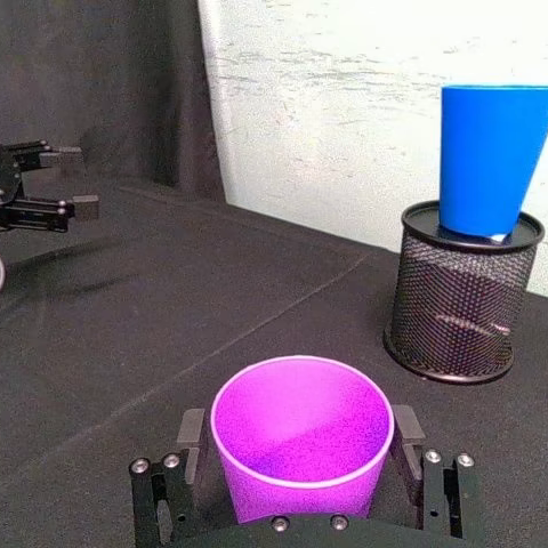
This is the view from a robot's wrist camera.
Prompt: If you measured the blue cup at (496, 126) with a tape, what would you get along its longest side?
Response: close to 8 centimeters

